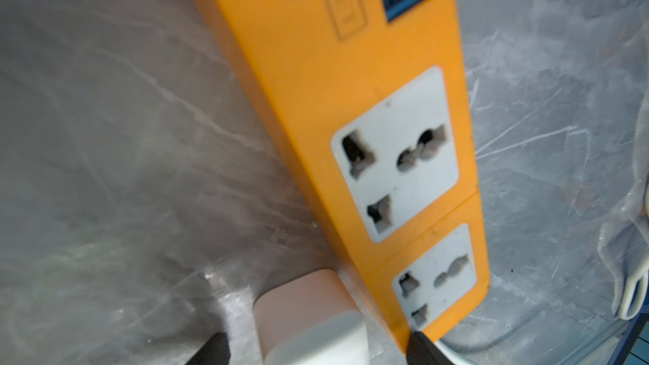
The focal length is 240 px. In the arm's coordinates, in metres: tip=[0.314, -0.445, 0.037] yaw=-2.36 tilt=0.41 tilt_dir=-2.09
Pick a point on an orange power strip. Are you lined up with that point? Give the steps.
Orange power strip: pixel (349, 72)
Spot straight below the gripper: (319, 345)
Offset right in the image: about 0.000 m
Offset up in the image: about 0.088 m
Image right, in the arm's axes = (cos(yaw), sin(yaw)) = (cos(-2.36), sin(-2.36)) = (-0.710, -0.704)
Image up, in the arm's axes = (-sin(yaw), cos(yaw)) = (0.704, -0.710)
Move = offset right * image right + offset up * image up = 0.000 * (-0.710, -0.704) + 0.088 * (0.704, -0.710) = (0.062, -0.062) m
Target = tip + move = (0.314, -0.445) + (0.062, -0.062) = (0.376, -0.507) m
Length of the move = sqrt(0.062^2 + (-0.062)^2) = 0.088 m
Lined up (within 0.02 m)? 0.088 >= 0.02, so no
